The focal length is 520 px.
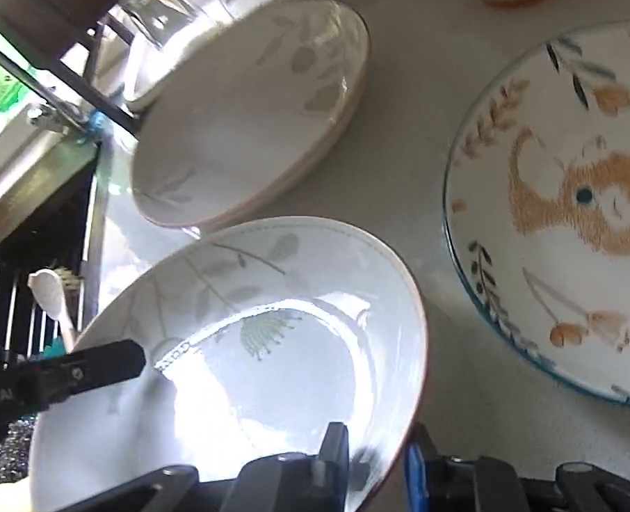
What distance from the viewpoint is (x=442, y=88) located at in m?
0.281

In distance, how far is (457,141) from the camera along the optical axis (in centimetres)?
21.9

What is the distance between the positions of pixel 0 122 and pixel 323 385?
67.6 cm

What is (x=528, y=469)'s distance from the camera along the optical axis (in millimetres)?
174

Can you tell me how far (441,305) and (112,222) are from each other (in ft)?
0.948

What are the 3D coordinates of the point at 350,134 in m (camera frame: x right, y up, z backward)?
(0.020, 0.072, -0.300)

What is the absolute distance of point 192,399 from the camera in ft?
0.689

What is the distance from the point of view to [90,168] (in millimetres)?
485

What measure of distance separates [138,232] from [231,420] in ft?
0.713

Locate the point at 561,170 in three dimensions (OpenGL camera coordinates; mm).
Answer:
(110, 41, -212)

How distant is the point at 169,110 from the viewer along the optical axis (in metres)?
0.367

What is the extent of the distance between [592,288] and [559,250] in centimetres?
2.2

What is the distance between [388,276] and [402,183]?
0.354 ft

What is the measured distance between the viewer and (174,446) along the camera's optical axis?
199 mm

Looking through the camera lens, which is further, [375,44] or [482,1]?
[375,44]

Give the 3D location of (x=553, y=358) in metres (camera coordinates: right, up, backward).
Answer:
(0.084, -0.035, -0.165)

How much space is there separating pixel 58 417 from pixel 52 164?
1.386 ft

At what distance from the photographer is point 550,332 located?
17.8 centimetres

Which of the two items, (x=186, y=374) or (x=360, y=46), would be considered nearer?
(x=186, y=374)

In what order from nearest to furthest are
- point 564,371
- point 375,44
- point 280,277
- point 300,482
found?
point 300,482
point 564,371
point 280,277
point 375,44

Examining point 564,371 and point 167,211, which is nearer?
point 564,371

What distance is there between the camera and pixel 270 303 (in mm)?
213

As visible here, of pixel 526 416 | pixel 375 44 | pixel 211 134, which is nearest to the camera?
pixel 526 416
